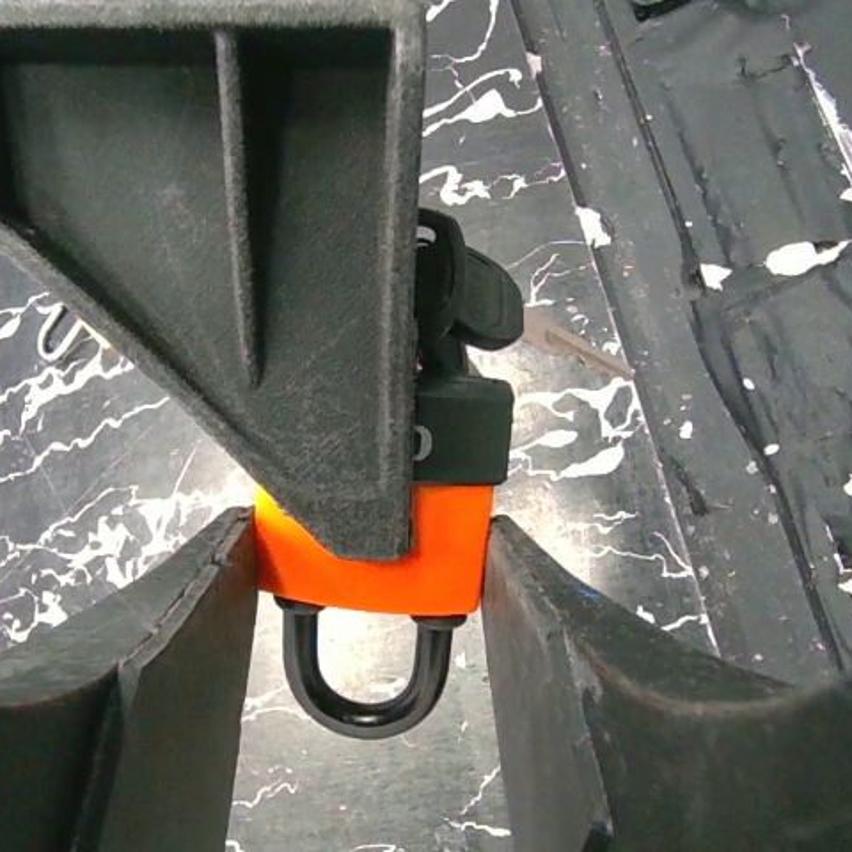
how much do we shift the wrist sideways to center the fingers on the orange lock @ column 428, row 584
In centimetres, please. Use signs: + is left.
-1.1
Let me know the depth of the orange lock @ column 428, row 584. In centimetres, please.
13.2
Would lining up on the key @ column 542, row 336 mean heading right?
Yes.
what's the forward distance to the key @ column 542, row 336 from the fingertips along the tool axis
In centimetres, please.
15.5
